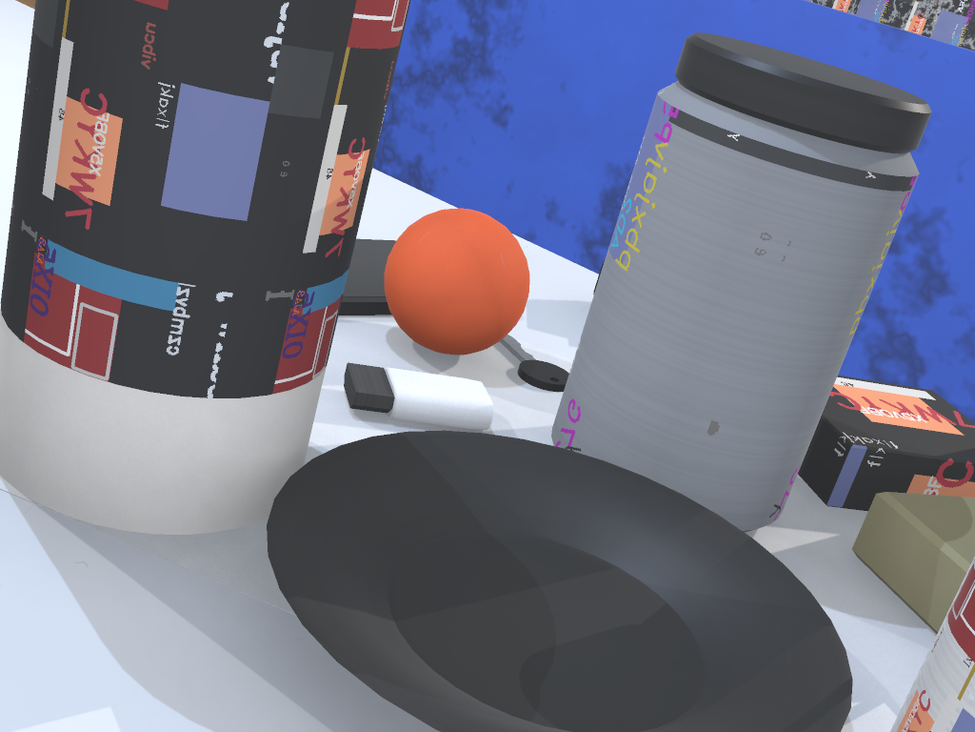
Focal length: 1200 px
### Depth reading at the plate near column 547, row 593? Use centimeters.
The plate near column 547, row 593 appears at a camera distance of 32 centimetres.

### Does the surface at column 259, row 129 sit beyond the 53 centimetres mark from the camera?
No.

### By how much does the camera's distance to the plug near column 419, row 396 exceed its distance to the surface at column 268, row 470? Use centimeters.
From the viewpoint, the plug near column 419, row 396 is farther than the surface at column 268, row 470 by approximately 8 centimetres.

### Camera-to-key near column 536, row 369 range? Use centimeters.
Relative to the camera, the key near column 536, row 369 sits at a depth of 47 centimetres.

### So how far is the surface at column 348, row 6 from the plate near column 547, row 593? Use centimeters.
Taking depth into account, the surface at column 348, row 6 and the plate near column 547, row 593 are 16 centimetres apart.

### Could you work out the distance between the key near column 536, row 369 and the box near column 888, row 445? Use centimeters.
The distance from the key near column 536, row 369 to the box near column 888, row 445 is 14 centimetres.

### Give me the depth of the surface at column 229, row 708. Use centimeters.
Measured from the camera, the surface at column 229, row 708 is 26 centimetres away.

